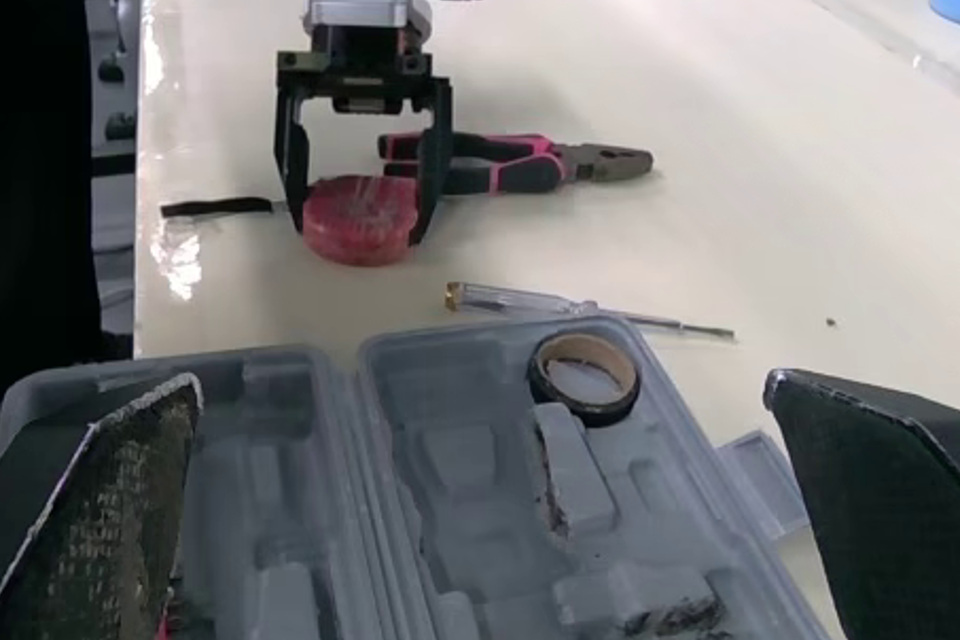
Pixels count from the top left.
grip width for the tape roll	4.3 cm
camera depth of the tape roll	33.8 cm
